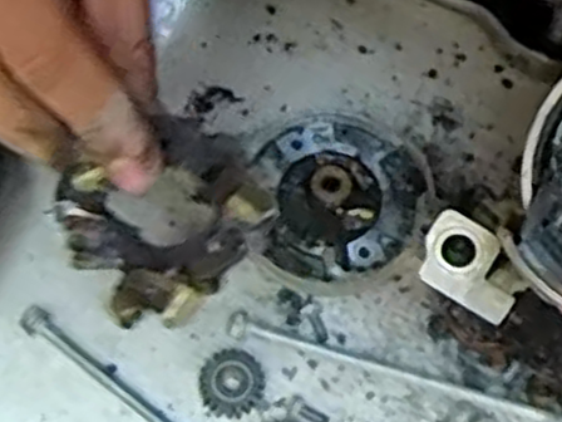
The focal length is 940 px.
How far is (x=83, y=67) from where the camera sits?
0.217m

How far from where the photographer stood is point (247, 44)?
0.367 metres

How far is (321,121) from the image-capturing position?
34.2 cm

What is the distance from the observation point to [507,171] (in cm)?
34.9

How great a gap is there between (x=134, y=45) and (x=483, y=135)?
0.534ft

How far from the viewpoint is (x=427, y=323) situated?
32.4 cm

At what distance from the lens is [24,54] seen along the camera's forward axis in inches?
8.36

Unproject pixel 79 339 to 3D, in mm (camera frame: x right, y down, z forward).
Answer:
(-67, 43, 312)

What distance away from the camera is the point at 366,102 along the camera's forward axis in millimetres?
361

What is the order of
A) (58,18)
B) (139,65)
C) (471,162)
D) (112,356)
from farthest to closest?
(471,162)
(112,356)
(139,65)
(58,18)

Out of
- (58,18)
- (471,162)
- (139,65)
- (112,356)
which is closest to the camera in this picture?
(58,18)

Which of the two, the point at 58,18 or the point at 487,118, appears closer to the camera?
the point at 58,18

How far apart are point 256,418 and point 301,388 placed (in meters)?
0.018

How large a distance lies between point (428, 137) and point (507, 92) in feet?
0.124

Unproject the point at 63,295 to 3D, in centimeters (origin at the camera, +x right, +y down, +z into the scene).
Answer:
(-7.4, 2.9, 31.8)

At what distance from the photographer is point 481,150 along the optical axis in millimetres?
353

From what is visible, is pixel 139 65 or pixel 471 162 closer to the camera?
pixel 139 65

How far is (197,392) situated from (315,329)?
45 mm

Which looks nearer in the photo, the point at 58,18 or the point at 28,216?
the point at 58,18

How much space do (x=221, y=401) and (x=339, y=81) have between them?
0.442ft

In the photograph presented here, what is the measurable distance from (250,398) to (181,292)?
0.061 meters

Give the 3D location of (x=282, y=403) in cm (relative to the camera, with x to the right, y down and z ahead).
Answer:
(0.1, 6.3, 30.8)

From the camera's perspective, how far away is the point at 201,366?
1.018 feet
